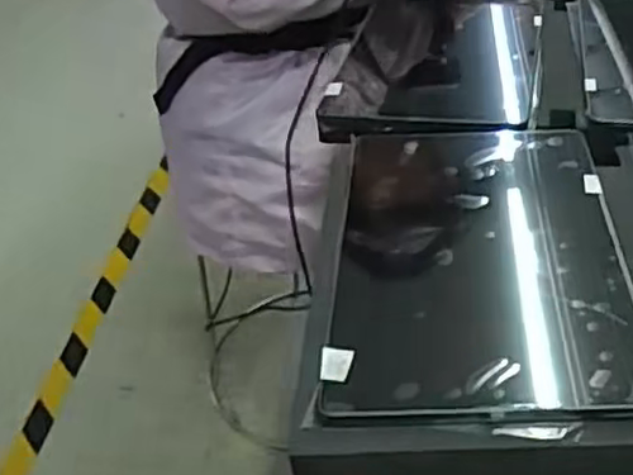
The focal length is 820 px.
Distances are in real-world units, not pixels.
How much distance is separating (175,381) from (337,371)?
1087 mm

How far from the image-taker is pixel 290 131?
0.92 metres

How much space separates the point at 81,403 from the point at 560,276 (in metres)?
1.18

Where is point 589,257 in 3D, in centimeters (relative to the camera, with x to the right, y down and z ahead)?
(15.9, 1.2, 46.7)

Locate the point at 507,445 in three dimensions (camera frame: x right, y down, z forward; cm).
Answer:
(8.9, 9.6, 38.7)

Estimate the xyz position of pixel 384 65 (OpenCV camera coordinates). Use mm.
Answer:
(71, -180, 841)

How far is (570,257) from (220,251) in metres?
0.67

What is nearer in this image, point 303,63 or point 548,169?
point 548,169

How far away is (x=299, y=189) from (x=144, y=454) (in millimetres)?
635

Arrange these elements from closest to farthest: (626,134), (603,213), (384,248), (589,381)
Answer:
(589,381)
(603,213)
(626,134)
(384,248)

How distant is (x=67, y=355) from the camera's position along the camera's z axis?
1.61 meters

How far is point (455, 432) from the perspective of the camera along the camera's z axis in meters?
0.40

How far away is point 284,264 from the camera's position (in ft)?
3.41

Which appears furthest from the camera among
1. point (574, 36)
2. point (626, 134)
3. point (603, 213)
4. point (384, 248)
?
point (384, 248)

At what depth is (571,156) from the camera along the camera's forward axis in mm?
560

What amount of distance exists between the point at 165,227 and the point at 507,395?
5.192 feet

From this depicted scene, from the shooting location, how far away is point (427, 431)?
398mm

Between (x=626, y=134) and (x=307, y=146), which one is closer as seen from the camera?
(x=626, y=134)

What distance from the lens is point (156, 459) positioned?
139.2cm

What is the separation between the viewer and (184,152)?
1039mm

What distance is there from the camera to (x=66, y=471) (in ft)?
4.62

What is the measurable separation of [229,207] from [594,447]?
710 millimetres

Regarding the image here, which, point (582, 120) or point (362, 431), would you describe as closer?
point (362, 431)
